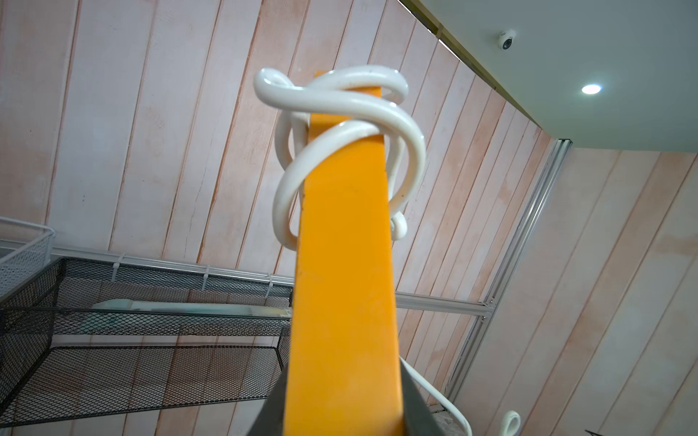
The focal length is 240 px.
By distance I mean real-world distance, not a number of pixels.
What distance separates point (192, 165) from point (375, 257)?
0.381m

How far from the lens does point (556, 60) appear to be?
1.525ft

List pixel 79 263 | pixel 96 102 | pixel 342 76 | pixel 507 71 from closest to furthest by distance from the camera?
pixel 342 76 → pixel 96 102 → pixel 79 263 → pixel 507 71

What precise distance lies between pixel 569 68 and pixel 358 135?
25.02 inches

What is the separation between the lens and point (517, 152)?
72.7 cm

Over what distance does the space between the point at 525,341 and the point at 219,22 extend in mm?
1046

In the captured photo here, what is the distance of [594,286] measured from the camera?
663 millimetres

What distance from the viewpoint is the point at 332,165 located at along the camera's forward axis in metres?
0.083

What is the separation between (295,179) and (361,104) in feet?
0.101

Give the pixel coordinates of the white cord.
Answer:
[354, 102]

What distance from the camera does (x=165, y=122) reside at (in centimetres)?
33.5

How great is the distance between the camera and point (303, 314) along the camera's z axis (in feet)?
0.220

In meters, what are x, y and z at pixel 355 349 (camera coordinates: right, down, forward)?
(0.003, 0.031, 0.064)

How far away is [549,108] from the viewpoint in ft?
2.026

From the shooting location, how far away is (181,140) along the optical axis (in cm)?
34.7

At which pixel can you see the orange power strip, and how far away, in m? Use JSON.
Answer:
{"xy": [345, 282], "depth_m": 0.070}

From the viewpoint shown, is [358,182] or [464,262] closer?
[358,182]

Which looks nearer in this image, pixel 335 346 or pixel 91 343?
pixel 335 346

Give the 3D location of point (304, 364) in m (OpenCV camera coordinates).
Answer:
(-0.010, 0.034, 0.063)
